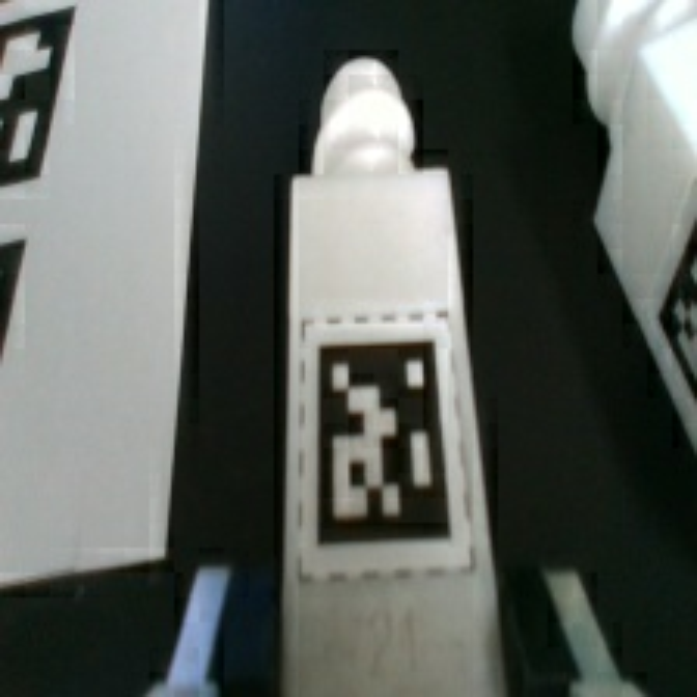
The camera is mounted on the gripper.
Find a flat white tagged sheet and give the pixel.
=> (63, 281)
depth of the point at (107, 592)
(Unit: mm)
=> ~107 mm
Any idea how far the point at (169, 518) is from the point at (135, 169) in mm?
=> ~68 mm
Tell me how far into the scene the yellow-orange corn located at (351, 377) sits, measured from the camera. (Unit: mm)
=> not in this picture
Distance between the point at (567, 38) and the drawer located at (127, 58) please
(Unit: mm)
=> drawer not found
